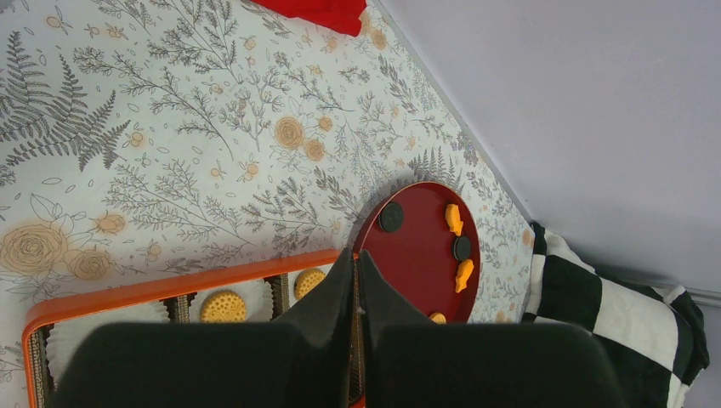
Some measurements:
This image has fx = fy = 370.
the surface at (254,32) range from camera	412 millimetres
closest to lens, the surface at (475,263) or the surface at (339,25)	The surface at (339,25)
depth of the surface at (345,28)	479 millimetres
the surface at (306,115) distance to camera	461 millimetres
the surface at (254,32) to the surface at (345,28) straight line	126 millimetres
depth at the surface at (190,109)	372 millimetres
the surface at (446,101) depth estimate	642 millimetres
